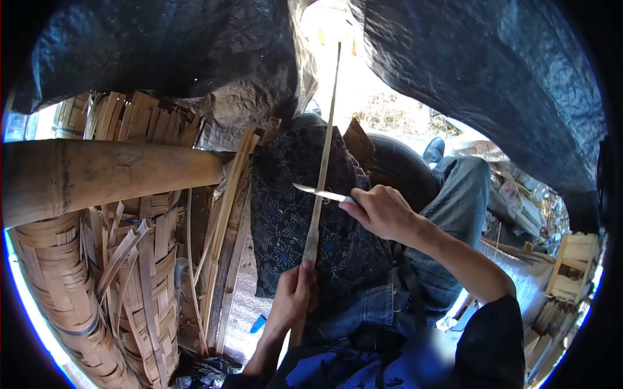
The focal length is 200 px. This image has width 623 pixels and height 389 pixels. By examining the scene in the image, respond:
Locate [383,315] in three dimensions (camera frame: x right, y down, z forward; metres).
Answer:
(0.117, 0.200, 0.245)

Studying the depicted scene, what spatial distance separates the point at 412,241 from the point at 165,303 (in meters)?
0.629

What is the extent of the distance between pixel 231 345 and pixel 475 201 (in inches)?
34.75

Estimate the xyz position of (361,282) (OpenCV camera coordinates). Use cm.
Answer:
(9.4, 17.0, 31.2)

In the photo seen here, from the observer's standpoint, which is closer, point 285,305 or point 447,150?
point 285,305

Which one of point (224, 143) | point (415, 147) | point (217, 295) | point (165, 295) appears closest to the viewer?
point (165, 295)

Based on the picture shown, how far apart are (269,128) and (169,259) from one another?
428 mm

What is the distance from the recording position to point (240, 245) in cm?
47.7

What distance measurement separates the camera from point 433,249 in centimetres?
25.2

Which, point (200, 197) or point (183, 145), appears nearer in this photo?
point (183, 145)

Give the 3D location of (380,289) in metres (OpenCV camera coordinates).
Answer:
(0.125, 0.177, 0.292)

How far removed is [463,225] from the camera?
0.319 metres

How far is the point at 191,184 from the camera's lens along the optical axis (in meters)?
0.329

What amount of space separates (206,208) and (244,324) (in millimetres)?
391

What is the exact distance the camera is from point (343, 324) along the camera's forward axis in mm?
267

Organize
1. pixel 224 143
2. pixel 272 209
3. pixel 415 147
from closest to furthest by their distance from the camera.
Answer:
pixel 272 209 → pixel 224 143 → pixel 415 147

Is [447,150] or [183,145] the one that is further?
[447,150]

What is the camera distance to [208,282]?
50.1 centimetres

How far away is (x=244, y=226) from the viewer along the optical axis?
18.69 inches

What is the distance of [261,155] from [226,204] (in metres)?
0.173

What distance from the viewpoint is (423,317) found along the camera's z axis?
0.849ft

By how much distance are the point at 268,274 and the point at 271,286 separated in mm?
24

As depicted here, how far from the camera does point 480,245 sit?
0.402m
